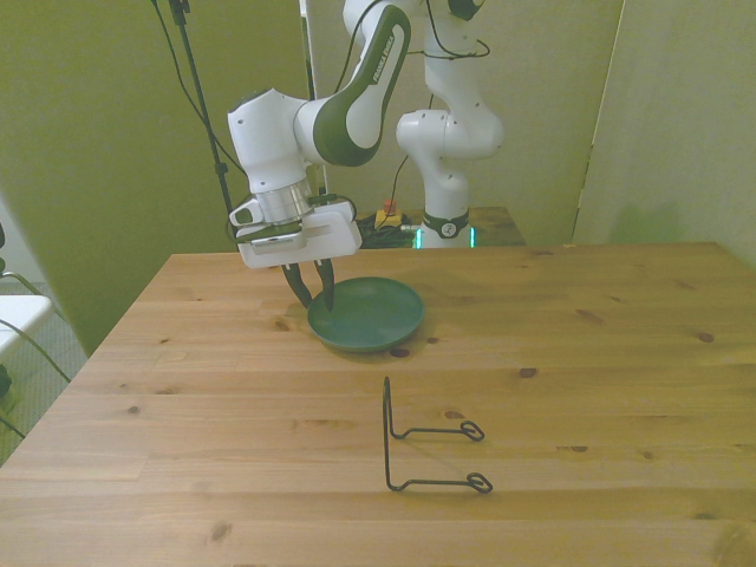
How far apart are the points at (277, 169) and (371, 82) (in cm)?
17.8
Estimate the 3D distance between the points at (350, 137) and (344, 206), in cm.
10.8
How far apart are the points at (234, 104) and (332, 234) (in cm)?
22.3
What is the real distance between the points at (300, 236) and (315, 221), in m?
0.04
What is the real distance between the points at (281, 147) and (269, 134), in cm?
2.3
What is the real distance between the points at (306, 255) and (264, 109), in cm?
22.2
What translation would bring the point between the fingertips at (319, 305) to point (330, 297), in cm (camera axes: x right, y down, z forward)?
2.1, -1.5, -2.7
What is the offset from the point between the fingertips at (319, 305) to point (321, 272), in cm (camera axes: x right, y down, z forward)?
1.0, -5.6, -4.6
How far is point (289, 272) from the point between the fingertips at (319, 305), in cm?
7.8
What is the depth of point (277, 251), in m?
0.74
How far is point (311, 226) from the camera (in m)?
0.70
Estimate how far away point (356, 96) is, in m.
0.62
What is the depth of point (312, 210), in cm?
69.6
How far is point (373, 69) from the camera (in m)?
0.64
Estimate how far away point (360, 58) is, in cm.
65.1
